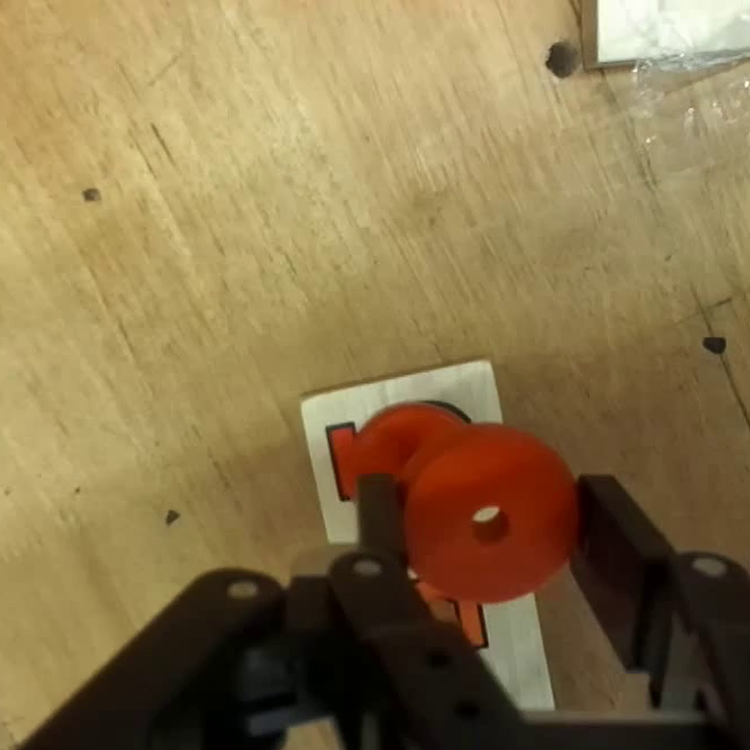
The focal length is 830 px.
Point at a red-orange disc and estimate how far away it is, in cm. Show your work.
Position in the image: (484, 479)
Edges: (482, 425), (499, 601)
Span in the image = sqrt((499 - 482)**2 + (601 - 425)**2) = 177 px
Physical span ~ 3.4 cm
Depth = focal length * physical span / span in the image = 830 * 3.4 / 177 = 15.9 cm
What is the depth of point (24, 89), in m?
0.224
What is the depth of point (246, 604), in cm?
11.4
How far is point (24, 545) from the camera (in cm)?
24.2
